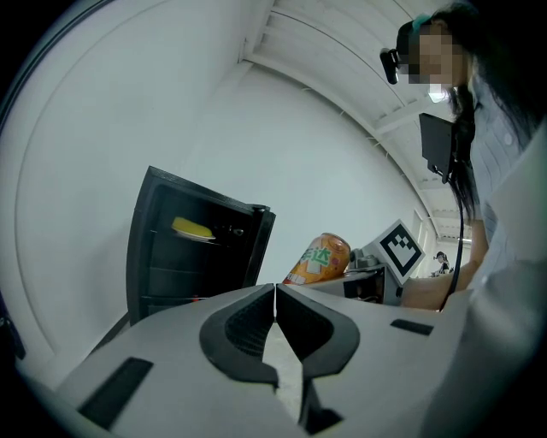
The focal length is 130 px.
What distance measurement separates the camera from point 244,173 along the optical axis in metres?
1.015

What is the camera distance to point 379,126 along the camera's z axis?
4.201ft

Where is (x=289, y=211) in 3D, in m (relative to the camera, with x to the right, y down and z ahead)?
(0.135, -0.067, 1.133)

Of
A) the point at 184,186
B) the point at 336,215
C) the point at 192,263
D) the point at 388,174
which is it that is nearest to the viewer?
the point at 184,186

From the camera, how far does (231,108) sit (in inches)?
37.93

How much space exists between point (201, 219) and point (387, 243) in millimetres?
588

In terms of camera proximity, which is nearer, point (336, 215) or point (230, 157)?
point (230, 157)

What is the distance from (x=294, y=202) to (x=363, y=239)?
107.1cm

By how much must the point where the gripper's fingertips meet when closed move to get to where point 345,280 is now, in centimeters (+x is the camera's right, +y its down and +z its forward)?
(7.0, 1.3, 1.4)

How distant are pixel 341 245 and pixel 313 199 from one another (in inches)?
43.18

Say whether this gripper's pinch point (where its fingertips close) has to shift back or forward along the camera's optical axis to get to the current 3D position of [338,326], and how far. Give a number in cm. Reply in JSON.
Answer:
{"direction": "back", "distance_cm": 6.2}

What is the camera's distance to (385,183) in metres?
1.586

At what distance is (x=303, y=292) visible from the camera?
86 millimetres

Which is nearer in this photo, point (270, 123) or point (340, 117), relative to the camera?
point (270, 123)

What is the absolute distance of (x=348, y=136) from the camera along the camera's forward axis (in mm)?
1360

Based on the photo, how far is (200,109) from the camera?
34.51 inches

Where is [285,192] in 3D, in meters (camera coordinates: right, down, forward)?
(0.104, -0.240, 1.120)

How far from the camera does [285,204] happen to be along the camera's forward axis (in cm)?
112.1

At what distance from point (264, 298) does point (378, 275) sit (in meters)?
0.136

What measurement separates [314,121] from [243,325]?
1.715 m

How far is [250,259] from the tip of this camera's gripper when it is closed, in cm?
35.3

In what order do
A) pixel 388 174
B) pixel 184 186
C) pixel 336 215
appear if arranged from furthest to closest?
pixel 388 174
pixel 336 215
pixel 184 186

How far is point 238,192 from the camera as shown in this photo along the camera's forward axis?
3.300ft

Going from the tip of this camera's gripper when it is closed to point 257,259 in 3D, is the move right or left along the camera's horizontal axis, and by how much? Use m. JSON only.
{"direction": "left", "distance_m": 0.066}

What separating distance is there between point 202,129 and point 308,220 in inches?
49.71

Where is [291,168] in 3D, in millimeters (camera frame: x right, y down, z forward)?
(155, -470, 1132)

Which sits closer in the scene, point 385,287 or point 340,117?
point 385,287
